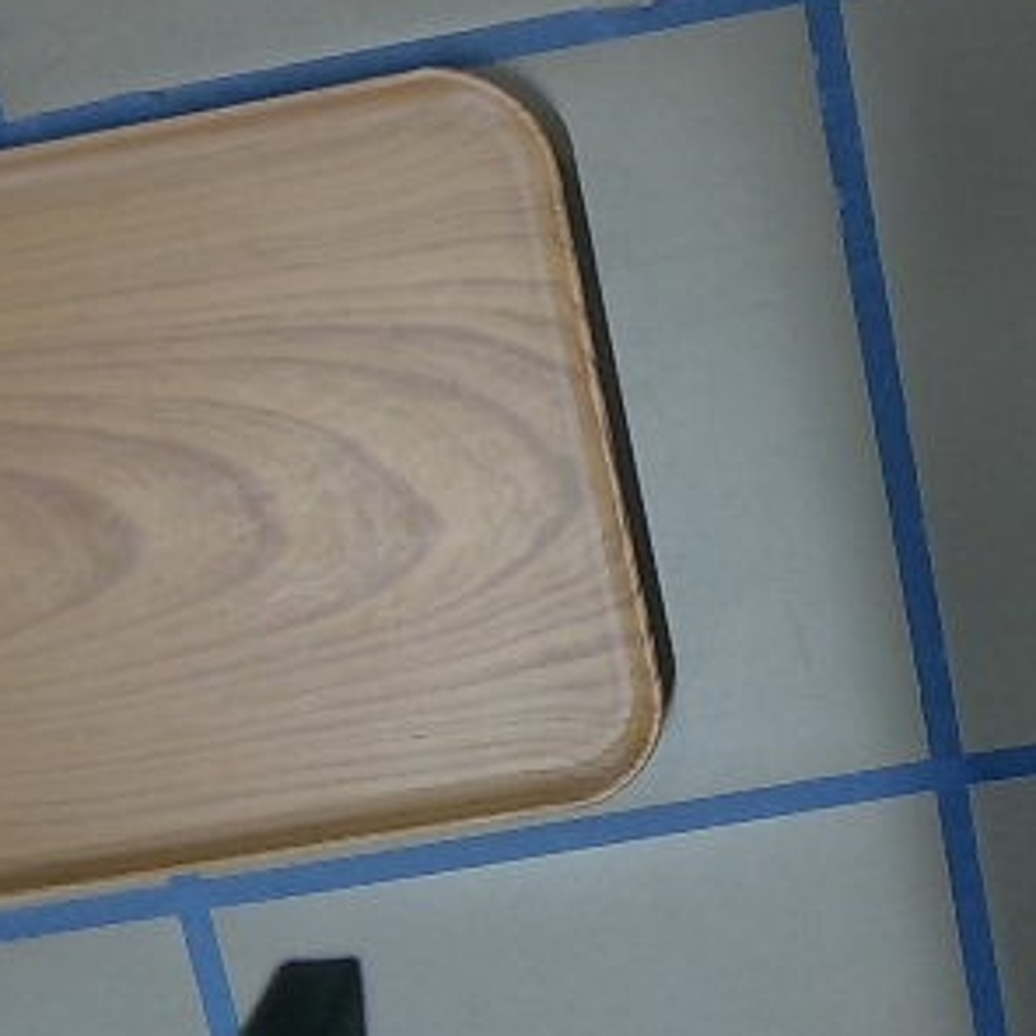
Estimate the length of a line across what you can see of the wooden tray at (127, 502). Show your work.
Physical span ≈ 22.4 cm
Opposite edges: (42, 148), (174, 864)
Span in pixels = √((174 - 42)² + (864 - 148)²) = 728 px
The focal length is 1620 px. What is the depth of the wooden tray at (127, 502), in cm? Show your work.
Distance from the camera = focal length · physical span / span in pixels = 1620 · 22.4 / 728 = 49.8 cm
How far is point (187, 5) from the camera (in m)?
0.46
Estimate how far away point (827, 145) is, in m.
0.46
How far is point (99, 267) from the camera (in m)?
0.47
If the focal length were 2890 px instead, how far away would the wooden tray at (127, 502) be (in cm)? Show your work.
Distance from the camera = focal length · physical span / span in pixels = 2890 · 22.4 / 728 = 88.9 cm
